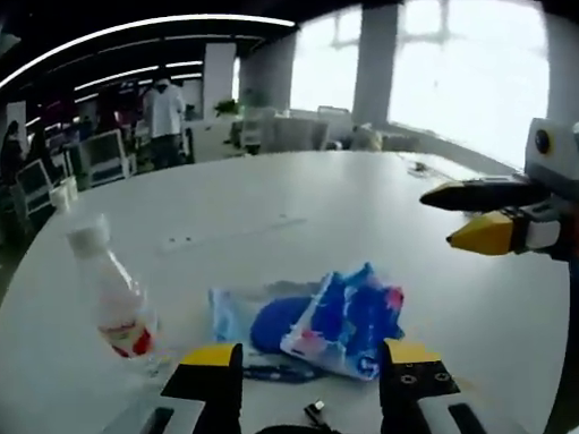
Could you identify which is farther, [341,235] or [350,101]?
[350,101]

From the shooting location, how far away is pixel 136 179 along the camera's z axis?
2.509ft

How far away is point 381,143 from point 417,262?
193.6cm

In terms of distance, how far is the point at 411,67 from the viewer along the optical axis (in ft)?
6.535

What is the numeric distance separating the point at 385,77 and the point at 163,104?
96.97 inches

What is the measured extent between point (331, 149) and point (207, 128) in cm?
172.5

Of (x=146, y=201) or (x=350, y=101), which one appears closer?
(x=146, y=201)

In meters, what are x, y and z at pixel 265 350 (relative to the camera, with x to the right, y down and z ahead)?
(-0.026, 0.138, 0.221)

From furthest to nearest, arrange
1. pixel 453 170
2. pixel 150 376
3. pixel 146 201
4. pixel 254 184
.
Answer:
pixel 453 170 > pixel 254 184 > pixel 146 201 > pixel 150 376

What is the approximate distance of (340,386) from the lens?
190 millimetres

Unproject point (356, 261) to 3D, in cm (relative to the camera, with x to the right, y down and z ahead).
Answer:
(11.0, 7.2, 38.0)

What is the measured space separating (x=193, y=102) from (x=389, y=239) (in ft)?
18.916

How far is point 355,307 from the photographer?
0.808 feet

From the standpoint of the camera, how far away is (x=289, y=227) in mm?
474

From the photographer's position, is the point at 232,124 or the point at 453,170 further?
the point at 232,124

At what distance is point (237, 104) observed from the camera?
3.140 meters

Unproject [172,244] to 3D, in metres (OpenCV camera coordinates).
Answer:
(-0.216, 0.045, 0.405)

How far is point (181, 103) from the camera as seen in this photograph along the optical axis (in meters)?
2.233

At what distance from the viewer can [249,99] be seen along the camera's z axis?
5320 millimetres

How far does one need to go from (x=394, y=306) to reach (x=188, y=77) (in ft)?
20.096

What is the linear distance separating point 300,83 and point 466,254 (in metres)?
4.176

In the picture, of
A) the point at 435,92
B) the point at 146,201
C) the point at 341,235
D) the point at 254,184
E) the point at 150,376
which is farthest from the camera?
the point at 435,92

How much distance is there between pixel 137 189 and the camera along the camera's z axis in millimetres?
669
